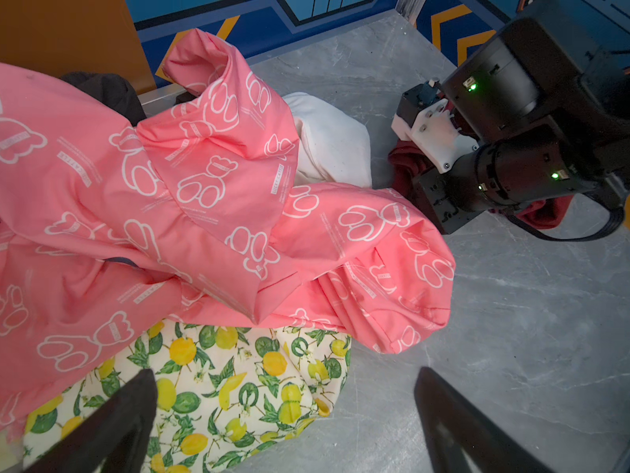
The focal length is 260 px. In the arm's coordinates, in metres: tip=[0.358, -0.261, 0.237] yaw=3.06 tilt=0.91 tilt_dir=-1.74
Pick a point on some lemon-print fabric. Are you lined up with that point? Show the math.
Lemon-print fabric: at (238, 389)
Where the gripper would land if lowered vertically: (265, 372)
Offset right in the picture ≈ -0.025 m
Offset up in the picture ≈ -0.013 m
Picture right, in the arm's axes = (cos(yaw), sin(yaw)) = (cos(3.06), sin(3.06)) = (-0.997, 0.082)
Picture up, in the arm's axes = (-sin(yaw), cos(yaw)) = (-0.082, -0.997)
Move = offset right × picture right + offset up × picture up = -0.025 × (-0.997, 0.082) + (-0.013) × (-0.082, -0.997) = (0.026, 0.011) m
Target = tip + move = (0.358, -0.261) + (0.026, 0.011) = (0.384, -0.250) m
Distance to move = √(0.026² + 0.011²) = 0.028 m
Lined up (within 0.02 m)? 0.028 ≥ 0.02, so no
